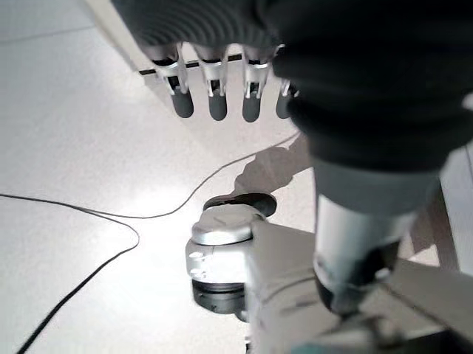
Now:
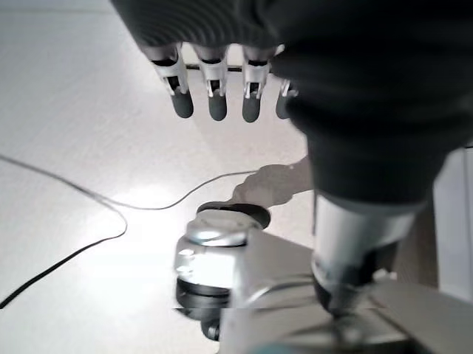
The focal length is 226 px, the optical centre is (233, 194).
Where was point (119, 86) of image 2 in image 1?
[100, 101]
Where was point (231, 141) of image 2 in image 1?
[223, 135]
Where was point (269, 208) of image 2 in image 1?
[272, 193]
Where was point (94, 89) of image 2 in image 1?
[77, 108]
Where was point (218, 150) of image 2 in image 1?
[211, 146]
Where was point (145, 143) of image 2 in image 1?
[139, 153]
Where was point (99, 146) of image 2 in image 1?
[94, 164]
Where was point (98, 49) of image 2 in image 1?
[71, 67]
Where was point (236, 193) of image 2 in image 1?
[237, 184]
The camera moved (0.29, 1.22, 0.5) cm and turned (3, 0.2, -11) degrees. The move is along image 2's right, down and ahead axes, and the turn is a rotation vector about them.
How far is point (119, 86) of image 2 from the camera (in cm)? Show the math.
In image 1: (100, 101)
Lens distortion: small
Without the rotation = (100, 101) rotated by (-3, -0.2, 11) degrees = (121, 91)
Shift in y = 91 − 86 = 5 px, too small to triangulate
Depth ≈ 62.5 cm
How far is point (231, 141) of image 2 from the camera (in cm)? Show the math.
In image 1: (223, 135)
Lens distortion: small
Without the rotation = (223, 135) rotated by (-3, -0.2, 11) degrees = (233, 147)
Shift in y = 147 − 141 = 6 px, too small to triangulate
Depth ≈ 62.0 cm
